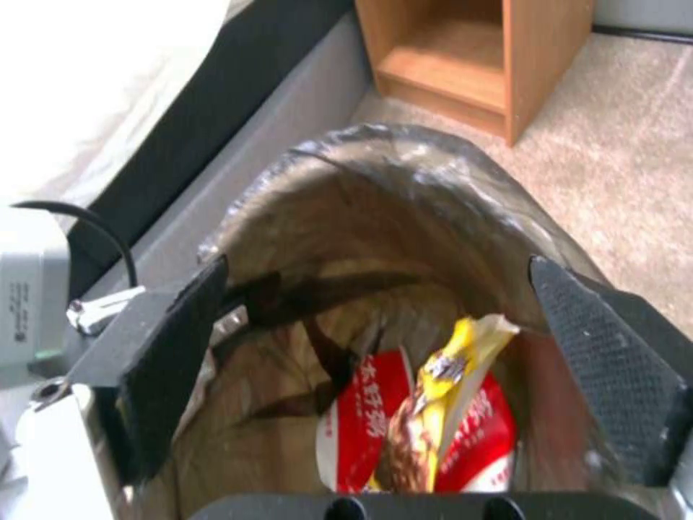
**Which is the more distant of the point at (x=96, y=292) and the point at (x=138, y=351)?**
point at (x=96, y=292)

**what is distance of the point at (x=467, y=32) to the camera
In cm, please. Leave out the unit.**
88.2

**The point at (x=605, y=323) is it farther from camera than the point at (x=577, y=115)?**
no

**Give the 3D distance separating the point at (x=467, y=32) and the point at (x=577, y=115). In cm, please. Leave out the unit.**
31.5

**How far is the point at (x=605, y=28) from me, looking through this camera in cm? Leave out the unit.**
79.9

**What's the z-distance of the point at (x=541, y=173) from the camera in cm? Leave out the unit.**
69.0

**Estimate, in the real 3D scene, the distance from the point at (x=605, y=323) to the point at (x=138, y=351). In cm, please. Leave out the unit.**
11.1

